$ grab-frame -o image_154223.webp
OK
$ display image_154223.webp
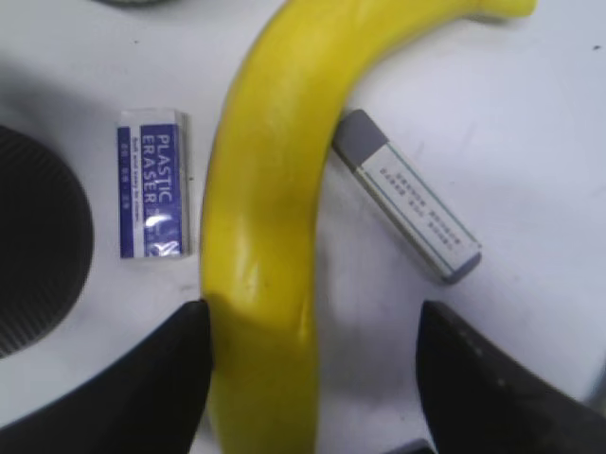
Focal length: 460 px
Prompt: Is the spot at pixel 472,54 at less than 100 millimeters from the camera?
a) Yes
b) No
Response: b)

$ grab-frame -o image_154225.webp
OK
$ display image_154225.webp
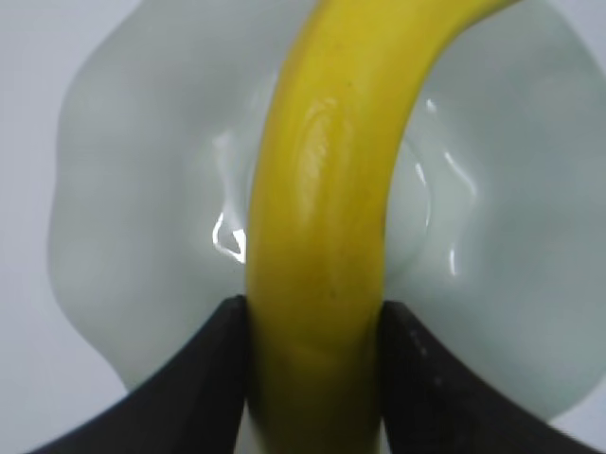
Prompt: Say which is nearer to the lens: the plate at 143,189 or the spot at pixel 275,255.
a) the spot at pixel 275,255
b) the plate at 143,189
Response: a)

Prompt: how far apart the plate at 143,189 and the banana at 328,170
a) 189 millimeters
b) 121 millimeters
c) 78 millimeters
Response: b)

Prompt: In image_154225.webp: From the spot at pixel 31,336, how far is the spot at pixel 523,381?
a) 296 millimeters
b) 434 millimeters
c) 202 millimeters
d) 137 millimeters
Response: c)

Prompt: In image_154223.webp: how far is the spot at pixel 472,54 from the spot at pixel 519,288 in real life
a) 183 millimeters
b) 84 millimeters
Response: b)

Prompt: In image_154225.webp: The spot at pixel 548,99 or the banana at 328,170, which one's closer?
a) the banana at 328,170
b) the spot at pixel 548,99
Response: a)

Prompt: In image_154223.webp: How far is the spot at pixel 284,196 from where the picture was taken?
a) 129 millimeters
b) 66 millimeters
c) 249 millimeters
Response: a)

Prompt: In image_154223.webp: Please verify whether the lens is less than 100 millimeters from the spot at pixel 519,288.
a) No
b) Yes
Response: a)

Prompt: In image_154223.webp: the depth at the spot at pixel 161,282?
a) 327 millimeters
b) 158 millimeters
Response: b)

